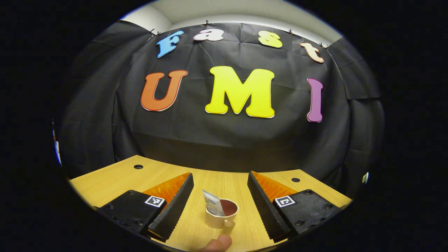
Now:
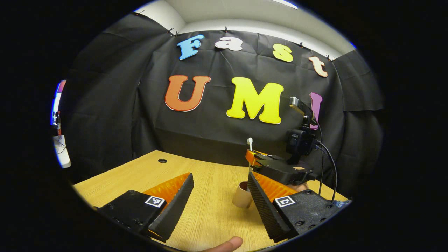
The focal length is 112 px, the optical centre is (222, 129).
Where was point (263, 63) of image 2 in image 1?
[247, 50]
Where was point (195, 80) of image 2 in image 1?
[170, 75]
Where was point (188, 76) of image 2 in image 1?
[164, 72]
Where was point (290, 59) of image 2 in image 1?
[279, 45]
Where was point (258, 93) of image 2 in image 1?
[242, 82]
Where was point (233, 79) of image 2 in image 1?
[211, 69]
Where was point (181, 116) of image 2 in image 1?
[156, 117]
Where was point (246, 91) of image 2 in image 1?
[227, 81]
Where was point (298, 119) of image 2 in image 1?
[297, 110]
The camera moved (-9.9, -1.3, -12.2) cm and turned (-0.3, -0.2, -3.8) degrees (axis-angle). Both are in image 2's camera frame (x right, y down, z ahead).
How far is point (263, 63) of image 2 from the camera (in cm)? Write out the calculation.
Match in image 1: (247, 50)
Lens distortion: too large to triangulate
Depth by eye ≈ 65.1 cm
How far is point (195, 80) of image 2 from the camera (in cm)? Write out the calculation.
Match in image 1: (170, 75)
Lens distortion: too large to triangulate
Depth by eye ≈ 67.0 cm
